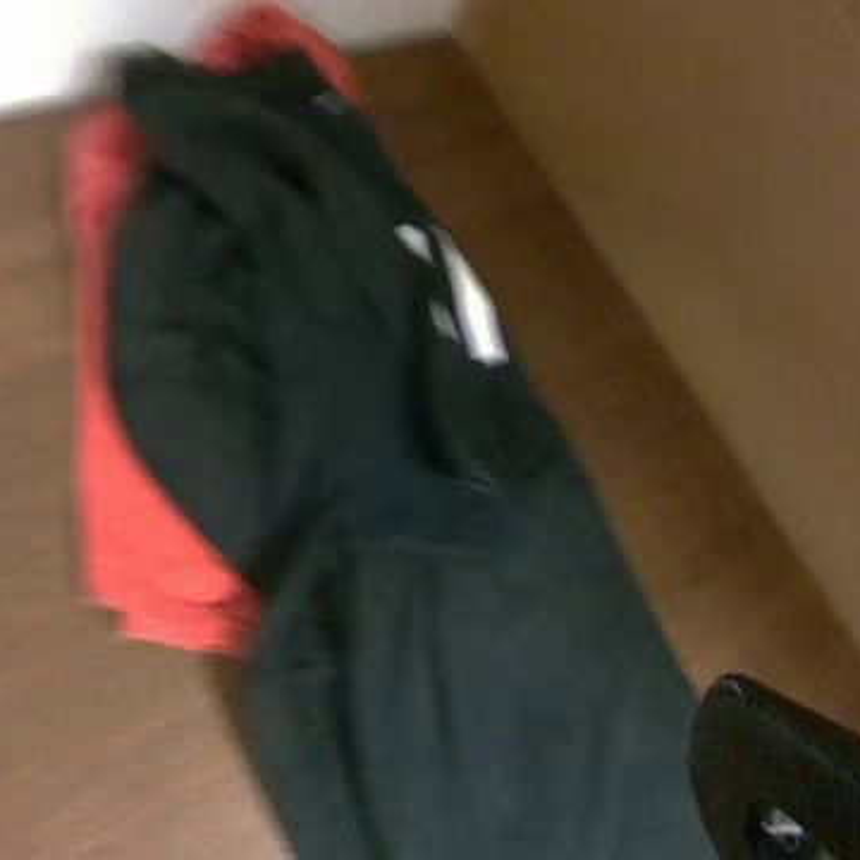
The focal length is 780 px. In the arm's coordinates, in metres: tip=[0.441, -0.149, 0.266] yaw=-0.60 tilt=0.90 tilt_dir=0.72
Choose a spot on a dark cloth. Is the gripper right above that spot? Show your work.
Dark cloth: pixel (471, 693)
Going straight down, the gripper lands at: (140, 762)
Error right in the picture ~ 0.154 m
Error up in the picture ~ 0.033 m
Picture right, in the arm's axes = (cos(yaw), sin(yaw)) = (cos(-0.60), sin(-0.60)) = (0.825, -0.565)
Picture up, in the arm's axes = (-sin(yaw), cos(yaw)) = (0.565, 0.825)
Move = error right * picture right + error up * picture up = 0.154 * (0.825, -0.565) + 0.033 * (0.565, 0.825) = (0.146, -0.060) m
Target = tip + move = (0.441, -0.149) + (0.146, -0.060) = (0.587, -0.209) m
Length of the move = sqrt(0.146**2 + (-0.060)**2) = 0.158 m
Lined up (within 0.02 m)? 0.158 >= 0.02, so no
